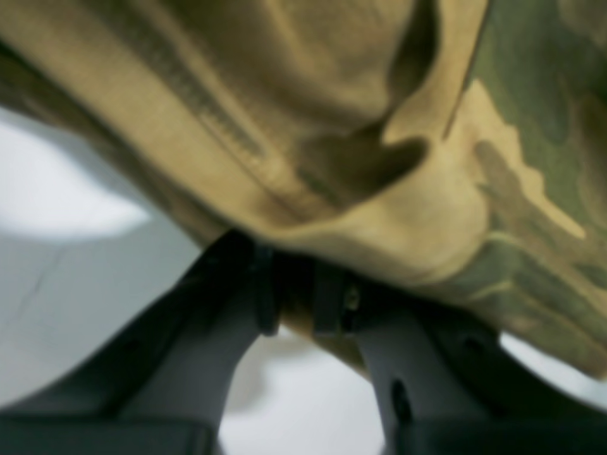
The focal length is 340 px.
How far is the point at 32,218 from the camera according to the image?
4.02 inches

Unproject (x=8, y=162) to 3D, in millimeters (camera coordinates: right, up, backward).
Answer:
(-84, 19, -99)

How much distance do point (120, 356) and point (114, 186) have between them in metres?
0.065

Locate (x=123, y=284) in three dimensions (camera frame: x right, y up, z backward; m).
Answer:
(-0.057, -0.018, -0.110)

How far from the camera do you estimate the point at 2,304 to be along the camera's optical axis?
10.3cm

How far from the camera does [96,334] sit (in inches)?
4.33

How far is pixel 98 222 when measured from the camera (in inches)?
4.18

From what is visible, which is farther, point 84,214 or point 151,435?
point 84,214

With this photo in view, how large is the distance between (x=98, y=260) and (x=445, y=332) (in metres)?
0.101

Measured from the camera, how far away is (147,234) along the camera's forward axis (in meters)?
0.109

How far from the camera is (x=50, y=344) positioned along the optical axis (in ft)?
0.351

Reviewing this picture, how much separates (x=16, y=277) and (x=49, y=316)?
0.59 inches

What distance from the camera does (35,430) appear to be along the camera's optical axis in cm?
4.1

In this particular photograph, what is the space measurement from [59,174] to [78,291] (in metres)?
0.036

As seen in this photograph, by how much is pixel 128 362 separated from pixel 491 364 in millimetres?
60

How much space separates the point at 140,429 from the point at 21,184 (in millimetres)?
93

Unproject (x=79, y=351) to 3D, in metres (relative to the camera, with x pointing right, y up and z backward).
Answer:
(-0.071, -0.039, -0.110)

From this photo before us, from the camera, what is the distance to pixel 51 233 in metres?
0.104

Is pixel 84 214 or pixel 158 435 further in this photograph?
pixel 84 214

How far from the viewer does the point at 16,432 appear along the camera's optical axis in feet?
0.134
